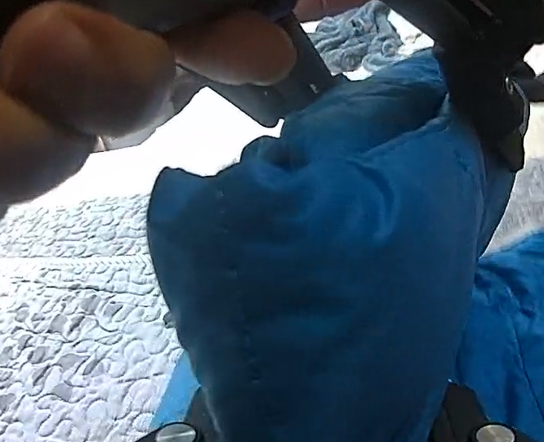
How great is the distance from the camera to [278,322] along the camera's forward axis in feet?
0.240

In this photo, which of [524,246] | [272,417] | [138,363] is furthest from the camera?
[138,363]

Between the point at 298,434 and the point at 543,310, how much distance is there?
0.233m

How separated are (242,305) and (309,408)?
1.9 centimetres

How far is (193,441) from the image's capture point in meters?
0.078

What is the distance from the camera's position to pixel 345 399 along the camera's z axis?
0.243 ft

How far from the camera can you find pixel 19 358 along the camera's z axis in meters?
0.422

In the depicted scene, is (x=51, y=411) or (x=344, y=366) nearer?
(x=344, y=366)

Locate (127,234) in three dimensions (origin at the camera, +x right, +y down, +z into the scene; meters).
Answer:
(-0.169, 0.015, 0.564)

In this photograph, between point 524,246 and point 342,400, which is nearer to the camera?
point 342,400

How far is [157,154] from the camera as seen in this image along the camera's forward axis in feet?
2.551

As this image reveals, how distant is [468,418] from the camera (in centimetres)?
8.4

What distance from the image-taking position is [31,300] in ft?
1.633

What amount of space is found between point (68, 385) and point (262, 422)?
0.363 meters

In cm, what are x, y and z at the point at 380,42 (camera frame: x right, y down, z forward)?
(47.9, -81.7, 214.0)

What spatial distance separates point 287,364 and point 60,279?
0.507m

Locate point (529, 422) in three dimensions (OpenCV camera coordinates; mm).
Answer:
(114, 93, 192)

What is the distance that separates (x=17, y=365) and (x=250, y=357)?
430 mm

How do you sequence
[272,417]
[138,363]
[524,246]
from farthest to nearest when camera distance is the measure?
[138,363]
[524,246]
[272,417]

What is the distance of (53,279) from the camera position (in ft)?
1.719

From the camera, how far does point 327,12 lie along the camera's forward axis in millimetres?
2785

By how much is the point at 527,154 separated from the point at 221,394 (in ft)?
1.691

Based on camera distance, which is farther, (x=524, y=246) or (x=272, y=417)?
(x=524, y=246)
